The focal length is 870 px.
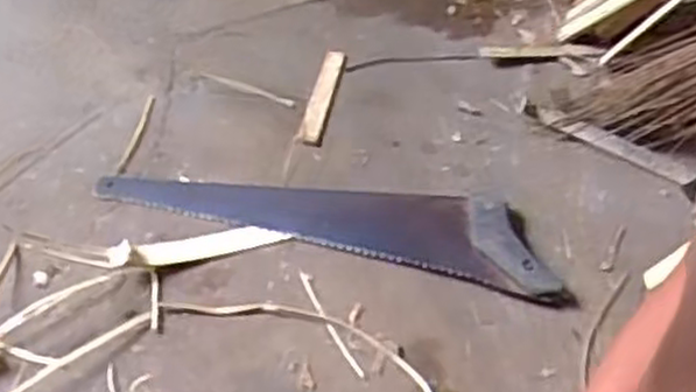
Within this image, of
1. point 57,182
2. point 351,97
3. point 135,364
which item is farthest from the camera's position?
point 351,97

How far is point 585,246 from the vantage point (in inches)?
32.52

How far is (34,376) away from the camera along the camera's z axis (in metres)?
0.70

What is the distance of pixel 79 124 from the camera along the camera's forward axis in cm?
91.3

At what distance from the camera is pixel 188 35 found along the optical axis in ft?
3.33

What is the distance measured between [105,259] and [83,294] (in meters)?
0.03

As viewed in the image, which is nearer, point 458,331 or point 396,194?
point 458,331

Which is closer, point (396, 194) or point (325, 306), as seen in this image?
point (325, 306)

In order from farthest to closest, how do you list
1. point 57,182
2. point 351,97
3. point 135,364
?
1. point 351,97
2. point 57,182
3. point 135,364

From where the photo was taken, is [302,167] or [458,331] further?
[302,167]

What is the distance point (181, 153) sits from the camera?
34.43 inches

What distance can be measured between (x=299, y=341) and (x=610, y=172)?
37.9cm

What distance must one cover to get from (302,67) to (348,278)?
0.30 metres

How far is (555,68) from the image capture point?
1016 mm

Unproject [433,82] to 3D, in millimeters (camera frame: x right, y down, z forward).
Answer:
(97, -129, 978)

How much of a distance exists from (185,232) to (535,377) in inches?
13.16

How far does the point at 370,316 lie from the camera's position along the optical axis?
76.7cm

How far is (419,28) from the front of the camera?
3.437ft

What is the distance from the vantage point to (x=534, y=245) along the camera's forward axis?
820mm

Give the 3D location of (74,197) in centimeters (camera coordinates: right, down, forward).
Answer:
(-26.6, 0.1, 84.0)

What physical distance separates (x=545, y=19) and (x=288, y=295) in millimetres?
524

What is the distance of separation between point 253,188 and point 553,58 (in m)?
0.41

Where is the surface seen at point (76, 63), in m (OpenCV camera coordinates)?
(-0.305, -0.149, 0.961)
